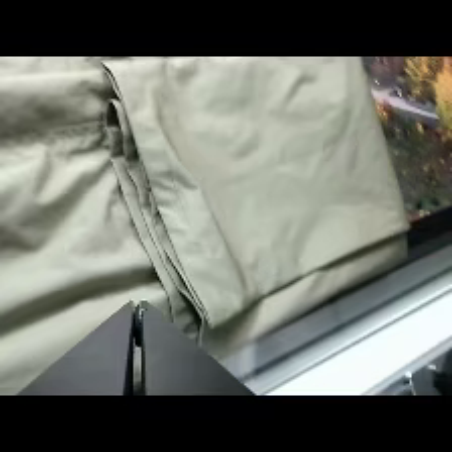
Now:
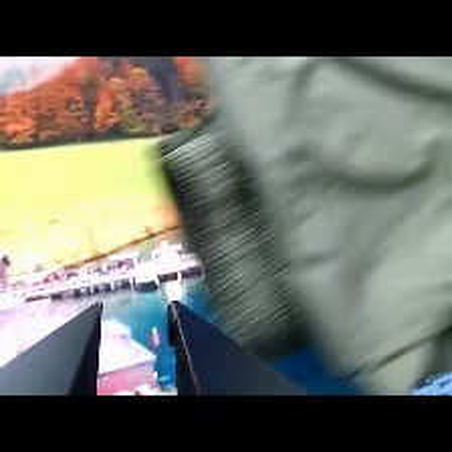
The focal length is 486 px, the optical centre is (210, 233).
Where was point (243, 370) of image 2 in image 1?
on the gripper
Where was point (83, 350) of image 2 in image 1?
on the gripper
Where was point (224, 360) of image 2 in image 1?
on the gripper
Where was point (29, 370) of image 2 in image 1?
on the gripper
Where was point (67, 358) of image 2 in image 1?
on the gripper
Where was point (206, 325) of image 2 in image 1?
on the gripper
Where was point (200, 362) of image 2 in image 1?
on the gripper
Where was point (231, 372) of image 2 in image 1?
on the gripper
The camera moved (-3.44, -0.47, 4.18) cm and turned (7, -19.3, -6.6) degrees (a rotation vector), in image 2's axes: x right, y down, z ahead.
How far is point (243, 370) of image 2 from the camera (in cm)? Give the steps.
Same point in image 1: it moves with the camera, so can't triangulate
Depth by eye ≈ 11.1 cm
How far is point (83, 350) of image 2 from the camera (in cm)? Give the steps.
Same point in image 1: it moves with the camera, so can't triangulate
Depth by eye ≈ 12.7 cm
